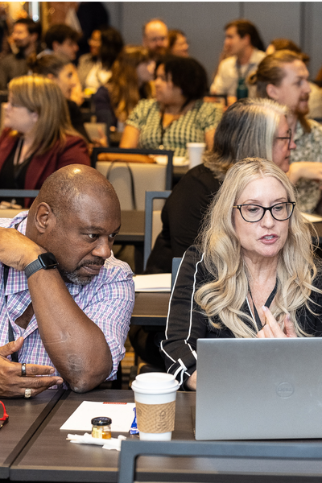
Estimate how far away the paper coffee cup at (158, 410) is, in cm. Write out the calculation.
Edge pixels: (155, 372), (155, 440)
Actual size ≈ 12.5 cm
Size in the image = 440 - 372 = 68 px
Focal length ≈ 1240 px
Depth = focal length × actual size / size in the image = 1240 × 12.5 / 68 = 227.9 cm
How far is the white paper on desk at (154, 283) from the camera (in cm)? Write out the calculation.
Edge pixels: (134, 282), (171, 282)
Actual size ≈ 13.6 cm
Size in the image = 171 - 134 = 37 px
Depth = focal length × actual size / size in the image = 1240 × 13.6 / 37 = 455.8 cm
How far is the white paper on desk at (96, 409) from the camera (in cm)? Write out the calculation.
Edge pixels: (70, 415), (134, 417)
Actual size ≈ 13.6 cm
Size in the image = √((134 - 70)² + (417 - 415)²) = 64 px
Depth = focal length × actual size / size in the image = 1240 × 13.6 / 64 = 263.5 cm
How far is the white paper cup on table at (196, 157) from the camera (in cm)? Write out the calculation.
Edge pixels: (190, 142), (190, 169)
Actual size ≈ 15.2 cm
Size in the image = 169 - 142 = 27 px
Depth = focal length × actual size / size in the image = 1240 × 15.2 / 27 = 698.1 cm
